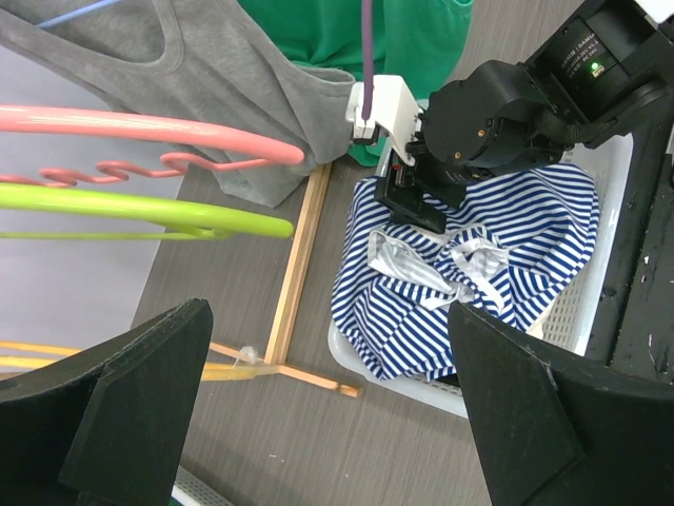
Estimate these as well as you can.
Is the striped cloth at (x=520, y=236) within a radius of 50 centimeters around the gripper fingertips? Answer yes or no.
yes
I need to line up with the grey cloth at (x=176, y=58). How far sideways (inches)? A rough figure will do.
left by 5
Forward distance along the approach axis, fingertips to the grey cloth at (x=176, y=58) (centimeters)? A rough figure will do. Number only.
28
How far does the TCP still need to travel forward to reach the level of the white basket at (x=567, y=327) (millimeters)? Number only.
132
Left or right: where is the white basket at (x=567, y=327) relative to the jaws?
right
